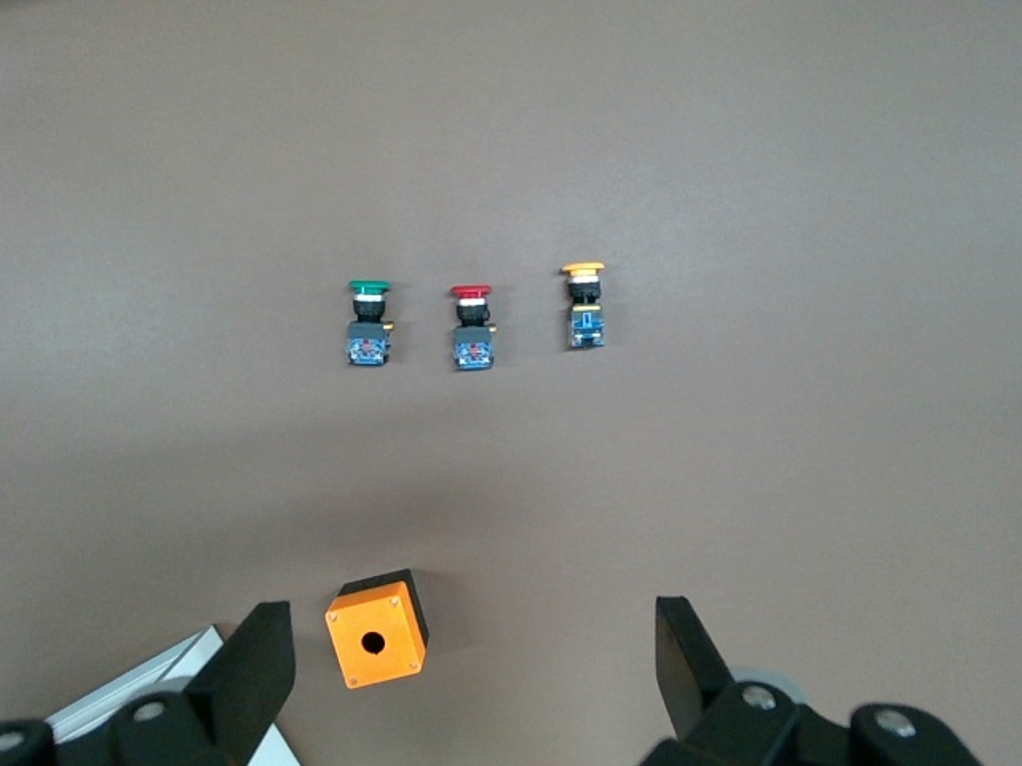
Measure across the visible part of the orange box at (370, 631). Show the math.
Actual size ≈ 8.7 cm
Endpoints: (333, 640), (424, 618)
Size in pixels = √((424 - 333)² + (640 - 618)²) = 94 px
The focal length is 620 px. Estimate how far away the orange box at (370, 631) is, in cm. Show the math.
Depth = focal length × actual size / size in pixels = 620 × 8.7 / 94 = 57.4 cm
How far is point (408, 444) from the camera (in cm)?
60.8
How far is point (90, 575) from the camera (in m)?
0.620
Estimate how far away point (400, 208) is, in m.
0.584
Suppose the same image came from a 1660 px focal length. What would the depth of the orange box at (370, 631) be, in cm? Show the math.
Depth = focal length × actual size / size in pixels = 1660 × 8.7 / 94 = 153.6 cm
